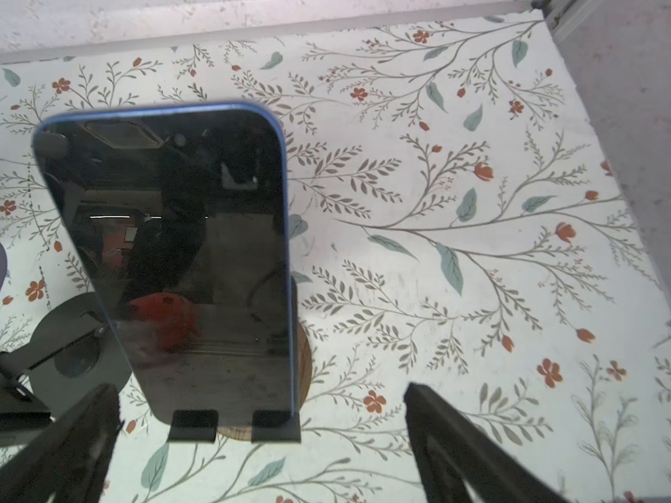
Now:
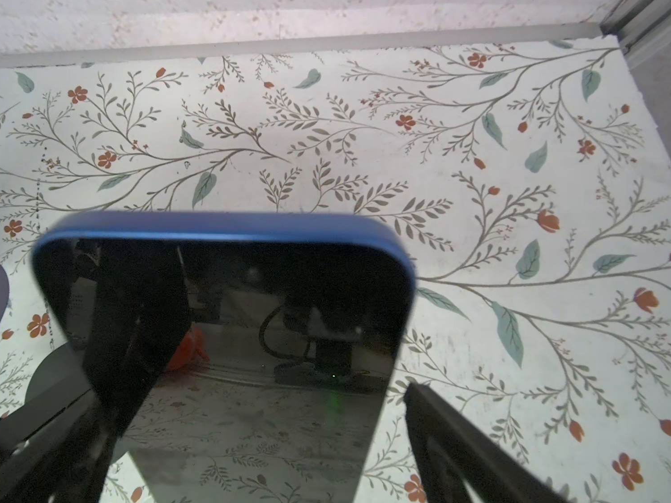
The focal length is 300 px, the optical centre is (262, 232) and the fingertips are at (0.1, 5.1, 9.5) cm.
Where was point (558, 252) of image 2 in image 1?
[492, 197]
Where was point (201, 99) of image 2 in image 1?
[175, 83]
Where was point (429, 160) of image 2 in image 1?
[380, 126]
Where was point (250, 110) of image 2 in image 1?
[219, 91]
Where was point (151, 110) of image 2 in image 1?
[130, 96]
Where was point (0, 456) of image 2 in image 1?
[10, 378]
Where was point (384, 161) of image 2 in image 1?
[341, 129]
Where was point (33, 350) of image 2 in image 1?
[32, 312]
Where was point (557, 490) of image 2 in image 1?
[491, 393]
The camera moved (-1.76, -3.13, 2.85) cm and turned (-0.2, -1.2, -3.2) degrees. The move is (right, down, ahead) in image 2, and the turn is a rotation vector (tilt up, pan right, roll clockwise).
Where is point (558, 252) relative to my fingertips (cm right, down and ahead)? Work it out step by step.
In image 1: (492, 197)
Lens distortion: small
Corrected for the turn = (492, 197) rotated by (0.2, 1.2, 3.2) degrees = (504, 209)
Shift in x = 504 − 558 = -54 px
Pixels from centre = 504 − 262 = 242 px
Depth = (focal length × move right − pixels from centre × move ahead) ÷ shift = (300 × (-1.76) − 242 × 2.85) ÷ (-54) = (-528 − 689.7) ÷ (-54) = -1217.7 ÷ (-54) = 22.6 cm
Right of the camera = (x − centre x) × depth ÷ focal length = (558 − 262) × 22.6 ÷ 300 = 22.3 cm
Down from the camera = (y − centre y) × depth ÷ focal length = (252 − 232) × 22.6 ÷ 300 = 1.5 cm
Offset = (right, down, depth) − fingertips = (22.3, 1.5, 22.6) − (0.1, 5.1, 9.5) = (22.2, -3.6, 13.1) cm
If I closed now, would that point be between the fingertips? no
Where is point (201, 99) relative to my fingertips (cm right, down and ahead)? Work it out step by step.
In image 1: (175, 83)
Lens distortion: small, but non-square pixels can throw off triangulation
Depth ≈ 27.8 cm
Right of the camera ≈ -5.6 cm
Down from the camera ≈ -11.5 cm
Offset = (right, down, depth) − fingertips = (-5.6, -11.5, 27.8) − (0.1, 5.1, 9.5) = (-5.7, -16.6, 18.3) cm
If I closed now, would that point be between the fingertips? no
